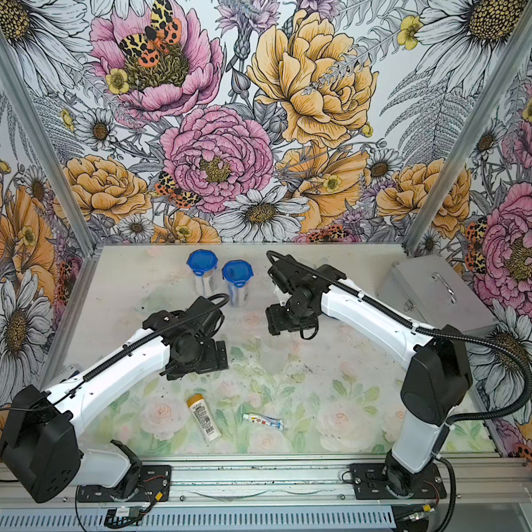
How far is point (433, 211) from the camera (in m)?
1.131
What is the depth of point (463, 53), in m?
0.810
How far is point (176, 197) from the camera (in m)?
1.125
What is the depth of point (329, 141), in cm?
97.5
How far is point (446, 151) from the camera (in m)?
1.001
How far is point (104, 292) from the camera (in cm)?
110.7
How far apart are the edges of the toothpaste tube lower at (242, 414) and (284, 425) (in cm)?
10.4
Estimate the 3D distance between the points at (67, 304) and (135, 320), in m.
0.278
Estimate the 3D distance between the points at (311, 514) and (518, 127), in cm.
100.7
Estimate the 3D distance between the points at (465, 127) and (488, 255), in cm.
36.2
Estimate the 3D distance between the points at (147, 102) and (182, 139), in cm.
13.0
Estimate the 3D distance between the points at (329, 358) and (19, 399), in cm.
76.1
